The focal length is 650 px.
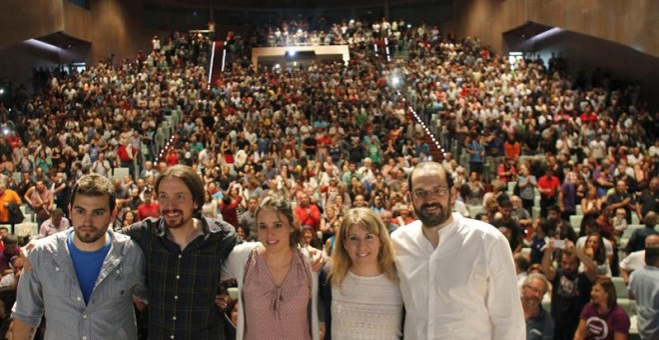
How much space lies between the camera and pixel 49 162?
11.6 m

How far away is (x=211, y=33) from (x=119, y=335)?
26.3 metres

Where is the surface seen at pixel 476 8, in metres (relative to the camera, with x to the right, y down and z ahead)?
(5.93, -6.49, 25.97)

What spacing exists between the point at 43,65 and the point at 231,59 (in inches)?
250

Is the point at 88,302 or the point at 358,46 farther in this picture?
the point at 358,46

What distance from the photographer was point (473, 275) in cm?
265

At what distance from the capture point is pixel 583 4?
16109 millimetres

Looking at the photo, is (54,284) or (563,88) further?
(563,88)

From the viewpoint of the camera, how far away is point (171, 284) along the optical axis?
9.34ft

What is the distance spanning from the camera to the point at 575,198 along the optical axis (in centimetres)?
941

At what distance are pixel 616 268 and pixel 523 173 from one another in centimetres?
322

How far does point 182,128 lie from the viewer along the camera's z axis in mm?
14391

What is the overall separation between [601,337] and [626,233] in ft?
13.3

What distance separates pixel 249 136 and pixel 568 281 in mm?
8872

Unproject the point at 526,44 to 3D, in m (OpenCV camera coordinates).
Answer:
(7.20, -4.57, 23.55)

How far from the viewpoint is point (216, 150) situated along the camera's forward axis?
12562 mm

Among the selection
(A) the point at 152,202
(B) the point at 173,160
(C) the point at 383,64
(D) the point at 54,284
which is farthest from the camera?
(C) the point at 383,64

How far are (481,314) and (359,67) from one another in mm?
18116

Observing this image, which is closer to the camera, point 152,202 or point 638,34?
point 152,202

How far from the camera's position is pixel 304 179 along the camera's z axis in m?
10.7

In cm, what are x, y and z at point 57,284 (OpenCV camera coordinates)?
(-115, 48, 272)

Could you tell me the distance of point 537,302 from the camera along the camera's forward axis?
4.29 meters

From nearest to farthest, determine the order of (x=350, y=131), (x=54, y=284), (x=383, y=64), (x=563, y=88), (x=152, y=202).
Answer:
(x=54, y=284), (x=152, y=202), (x=350, y=131), (x=563, y=88), (x=383, y=64)
